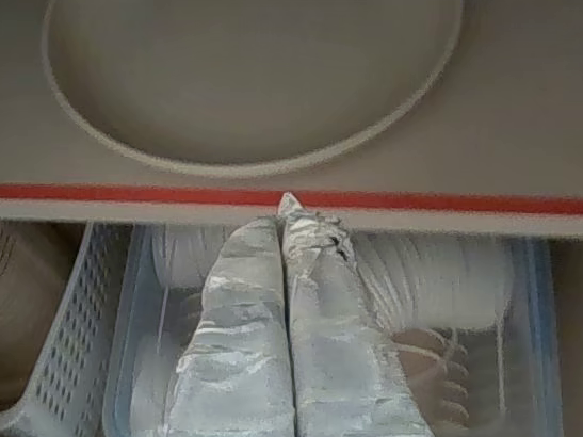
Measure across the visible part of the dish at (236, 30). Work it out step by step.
Actual span ≈ 20.1 cm
Edge pixels: (42, 30), (460, 30)
Span in pixels = 460 − 42 = 418 px
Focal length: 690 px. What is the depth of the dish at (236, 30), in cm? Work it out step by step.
Distance from the camera = focal length × actual span / span in pixels = 690 × 20.1 / 418 = 33.2 cm
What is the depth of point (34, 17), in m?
0.387
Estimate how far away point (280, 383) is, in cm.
8.8
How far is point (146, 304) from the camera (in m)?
0.530
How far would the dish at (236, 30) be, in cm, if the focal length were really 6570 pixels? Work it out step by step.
Distance from the camera = focal length × actual span / span in pixels = 6570 × 20.1 / 418 = 315.9 cm
